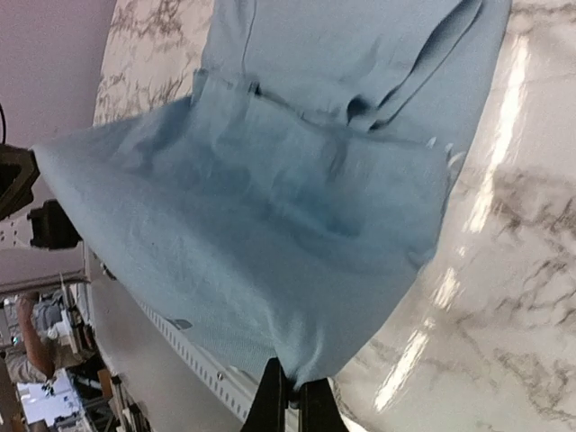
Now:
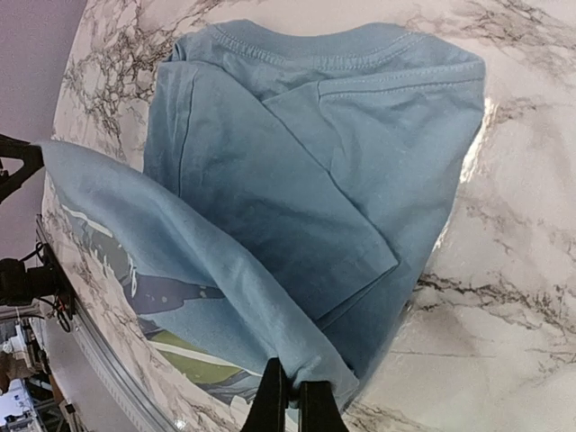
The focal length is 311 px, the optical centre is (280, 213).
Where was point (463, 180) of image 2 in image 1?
out of view
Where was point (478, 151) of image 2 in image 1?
out of view
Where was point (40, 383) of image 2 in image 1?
[88, 382]
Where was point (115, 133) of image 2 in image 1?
[176, 29]
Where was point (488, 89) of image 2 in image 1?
out of view
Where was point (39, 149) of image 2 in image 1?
moved
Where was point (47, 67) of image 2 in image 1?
[92, 21]
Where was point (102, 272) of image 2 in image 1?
hidden
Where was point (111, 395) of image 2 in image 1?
[162, 334]
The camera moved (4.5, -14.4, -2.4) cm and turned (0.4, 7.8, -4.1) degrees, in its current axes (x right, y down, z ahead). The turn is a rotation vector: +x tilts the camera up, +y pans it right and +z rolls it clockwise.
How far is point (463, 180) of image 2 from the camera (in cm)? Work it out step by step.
Match in image 1: out of view, so can't triangulate
Depth by eye ≈ 14.5 cm
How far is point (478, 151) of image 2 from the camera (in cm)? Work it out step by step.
Match in image 1: out of view, so can't triangulate
Depth by eye ≈ 13.9 cm
